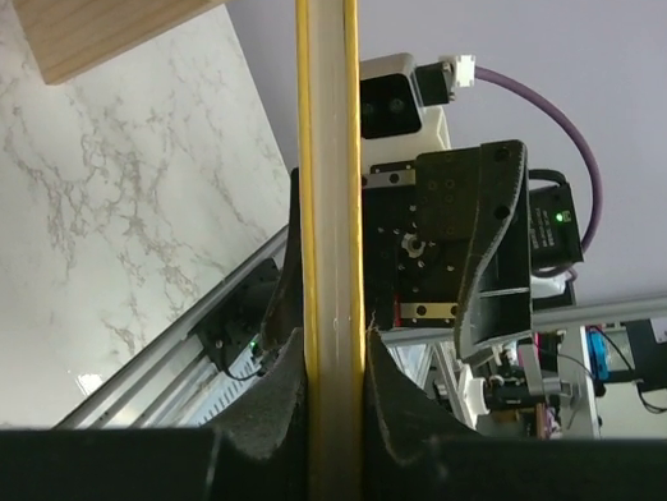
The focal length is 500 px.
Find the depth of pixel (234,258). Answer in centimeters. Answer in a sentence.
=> The depth of pixel (234,258) is 68.7 centimeters.
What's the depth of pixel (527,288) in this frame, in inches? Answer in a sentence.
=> From the viewpoint of this photo, pixel (527,288) is 9.8 inches away.
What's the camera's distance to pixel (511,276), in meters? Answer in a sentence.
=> Looking through the camera, pixel (511,276) is about 0.252 meters away.
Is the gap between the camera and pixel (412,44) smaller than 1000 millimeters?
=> yes
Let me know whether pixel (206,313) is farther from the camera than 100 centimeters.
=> no
